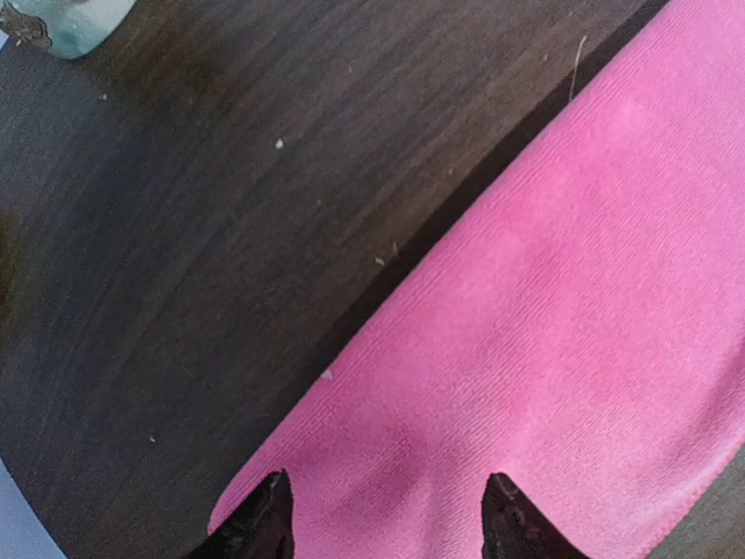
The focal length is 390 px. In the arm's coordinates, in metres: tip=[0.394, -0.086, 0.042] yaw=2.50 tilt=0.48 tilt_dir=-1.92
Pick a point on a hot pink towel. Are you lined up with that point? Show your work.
Hot pink towel: at (557, 349)
Where the gripper would land: (399, 457)
Gap right in the picture ≈ 0.049 m
Gap up in the picture ≈ 0.036 m
Picture right, in the arm's axes = (cos(yaw), sin(yaw)) = (cos(2.50), sin(2.50)) = (-0.801, 0.598)
Picture up, in the arm's axes = (-sin(yaw), cos(yaw)) = (-0.598, -0.801)
Move = gap right × picture right + gap up × picture up = 0.049 × (-0.801, 0.598) + 0.036 × (-0.598, -0.801) = (-0.061, 0.000) m
New position = tip + move = (0.394, -0.086) + (-0.061, 0.000) = (0.333, -0.086) m
Length of the move = √((-0.061)² + 0.000²) = 0.061 m
Lined up (within 0.02 m)? 0.061 ≥ 0.02, so no
